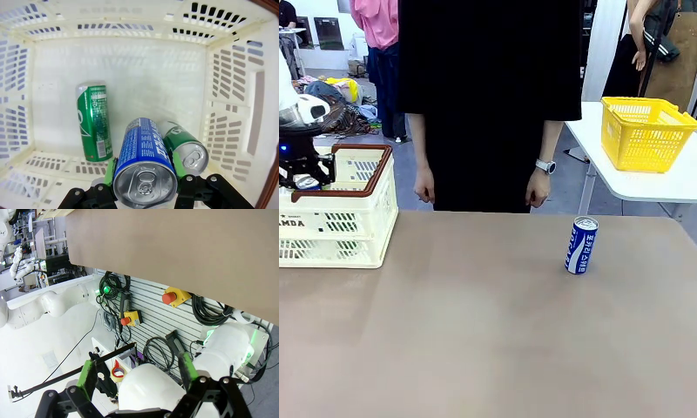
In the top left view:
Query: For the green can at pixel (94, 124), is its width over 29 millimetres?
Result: yes
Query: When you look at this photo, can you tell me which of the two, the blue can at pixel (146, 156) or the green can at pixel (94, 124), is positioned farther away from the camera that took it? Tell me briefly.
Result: The green can is further away.
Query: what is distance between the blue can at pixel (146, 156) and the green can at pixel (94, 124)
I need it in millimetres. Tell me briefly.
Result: It's about 157 millimetres.
